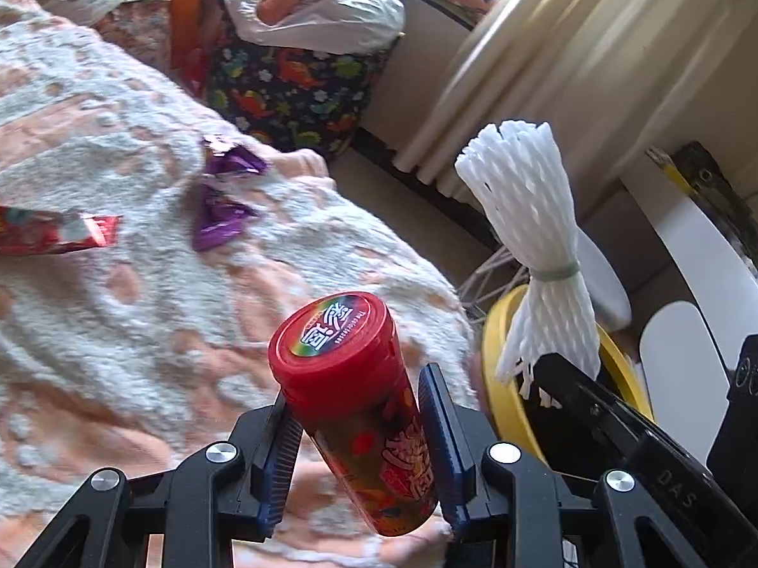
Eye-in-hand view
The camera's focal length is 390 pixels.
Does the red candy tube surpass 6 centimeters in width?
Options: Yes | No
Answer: No
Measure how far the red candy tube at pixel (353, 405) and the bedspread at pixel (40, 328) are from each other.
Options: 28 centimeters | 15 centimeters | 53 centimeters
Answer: 15 centimeters
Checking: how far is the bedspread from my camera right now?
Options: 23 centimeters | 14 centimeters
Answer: 14 centimeters
